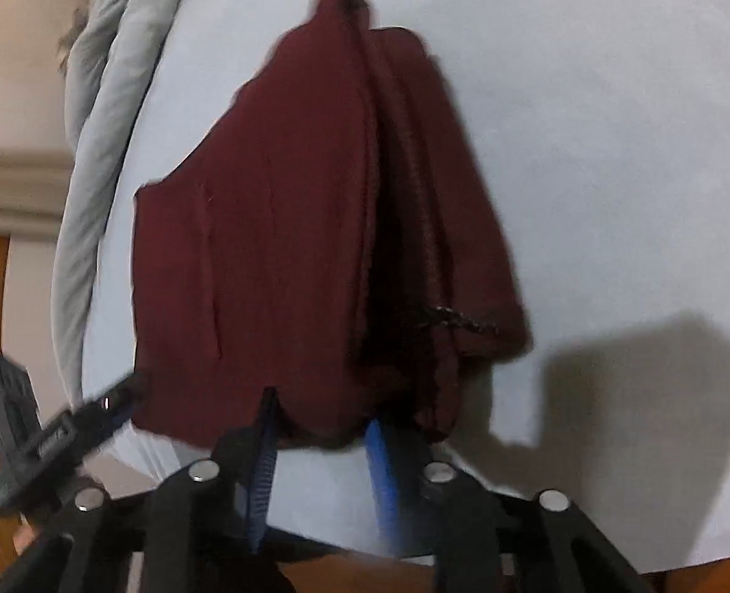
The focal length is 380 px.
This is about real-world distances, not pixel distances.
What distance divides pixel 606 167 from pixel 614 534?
4.70 inches

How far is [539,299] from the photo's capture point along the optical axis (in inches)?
4.71

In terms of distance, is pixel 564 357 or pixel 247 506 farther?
pixel 564 357

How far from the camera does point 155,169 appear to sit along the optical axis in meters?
0.482

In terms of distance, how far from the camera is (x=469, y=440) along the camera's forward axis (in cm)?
13.3

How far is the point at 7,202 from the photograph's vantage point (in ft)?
3.015

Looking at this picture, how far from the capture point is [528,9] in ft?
0.385

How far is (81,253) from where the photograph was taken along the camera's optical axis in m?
0.667

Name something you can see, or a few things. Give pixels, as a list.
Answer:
- pants (285, 248)

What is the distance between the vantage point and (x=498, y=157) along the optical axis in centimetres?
13.3

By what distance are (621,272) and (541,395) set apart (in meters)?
0.048

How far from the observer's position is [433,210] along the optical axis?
0.434 ft

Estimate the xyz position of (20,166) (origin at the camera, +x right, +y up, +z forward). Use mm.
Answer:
(-1312, 534, 973)

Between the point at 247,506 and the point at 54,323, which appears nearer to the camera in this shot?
the point at 247,506

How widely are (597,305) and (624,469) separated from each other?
2.09 inches

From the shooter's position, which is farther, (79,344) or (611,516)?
(79,344)

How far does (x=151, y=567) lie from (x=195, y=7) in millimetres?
790

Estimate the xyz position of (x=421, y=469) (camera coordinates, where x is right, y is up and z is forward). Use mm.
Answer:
(14, -40, 83)
